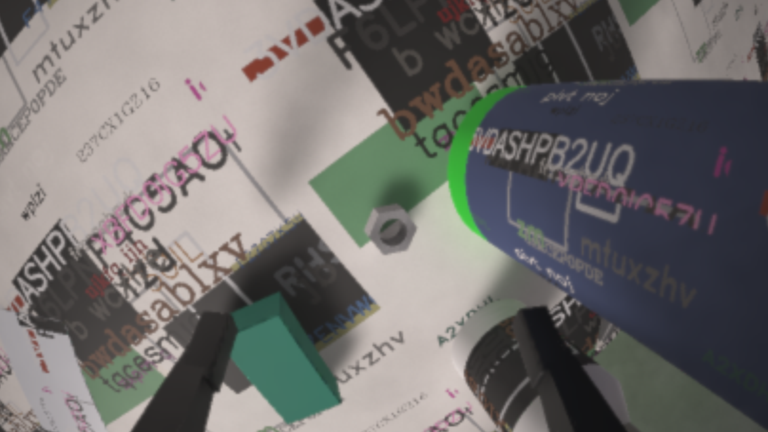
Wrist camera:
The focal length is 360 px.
[request] Looking at the image, does the bottle seen at (691, 231) sit to the right of the end effector?
[reply] Yes.
[request] Find the left/right offset of the card seen at (50, 375) relative to the tips of the gripper. In inches, please. Round it. Tell me briefly.
[reply] 6 inches left, more or less.
[request] Checking alignment with the nut seen at (400, 236): does the arm go left or right? Tell me briefly.
[reply] right
[request] How far left or right, up or down, and forward or back must the fingertips move to reach pixel (57, 143) in inches? Round it. Tell me briefly.
[reply] Should be 5 inches left, 2 inches up and 1 inch forward.
[request] gripper has to go left to reach the bottle seen at (510, 389)?
[reply] No.
